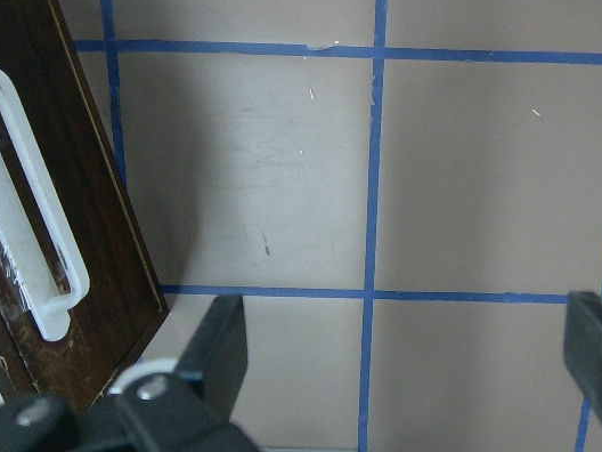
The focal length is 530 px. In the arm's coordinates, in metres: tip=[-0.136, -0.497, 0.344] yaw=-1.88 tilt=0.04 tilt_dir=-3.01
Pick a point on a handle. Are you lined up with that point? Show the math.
Handle: pixel (49, 306)
Where the gripper would land: (380, 129)
Offset right in the image ~ -0.224 m
Offset up in the image ~ -0.088 m
Image right, in the arm's axes = (cos(yaw), sin(yaw)) = (cos(-1.88), sin(-1.88)) = (-0.304, -0.953)
Image up, in the arm's axes = (-sin(yaw), cos(yaw)) = (0.953, -0.304)
Move = offset right * image right + offset up * image up = -0.224 * (-0.304, -0.953) + (-0.088) * (0.953, -0.304) = (-0.016, 0.240) m
Target = tip + move = (-0.136, -0.497) + (-0.016, 0.240) = (-0.152, -0.257) m
Distance to move = sqrt((-0.016)**2 + 0.240**2) = 0.241 m
Lined up (within 0.02 m)? 0.241 >= 0.02, so no
